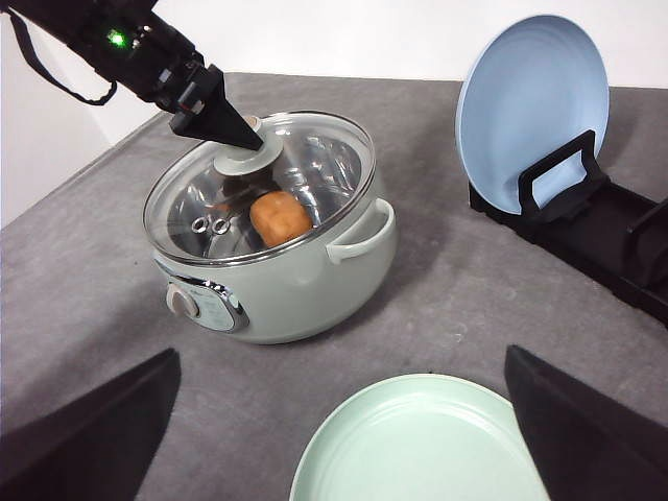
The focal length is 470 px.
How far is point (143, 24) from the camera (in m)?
0.353
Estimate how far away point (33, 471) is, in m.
0.072
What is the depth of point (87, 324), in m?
0.584
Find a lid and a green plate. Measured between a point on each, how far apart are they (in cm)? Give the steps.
Lid: pixel (283, 183), depth ≈ 55.6 cm
Green plate: pixel (418, 444), depth ≈ 38.0 cm
Gap across the image ≈ 26.8 cm
Depth gap = 55.6 - 38.0 = 17.6 cm
Straight-line distance = √(gap across the image² + depth gap²) = √(26.8² + 17.6²) = 32.1 cm
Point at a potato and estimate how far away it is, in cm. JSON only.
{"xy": [280, 218], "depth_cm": 48.6}
